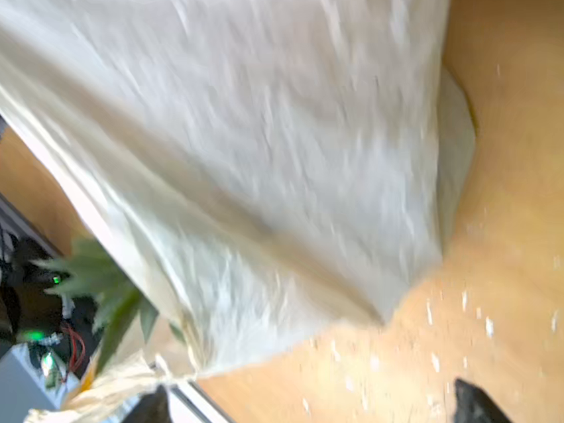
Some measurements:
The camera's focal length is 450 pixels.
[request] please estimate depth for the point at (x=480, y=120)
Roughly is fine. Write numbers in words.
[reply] Thirty-five centimetres
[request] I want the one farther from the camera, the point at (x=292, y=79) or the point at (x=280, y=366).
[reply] The point at (x=280, y=366)
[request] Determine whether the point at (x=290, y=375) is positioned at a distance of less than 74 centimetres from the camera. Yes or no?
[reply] Yes
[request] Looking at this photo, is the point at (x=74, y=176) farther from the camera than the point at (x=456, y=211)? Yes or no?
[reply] No
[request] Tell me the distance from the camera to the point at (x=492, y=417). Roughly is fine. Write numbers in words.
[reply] Eight centimetres
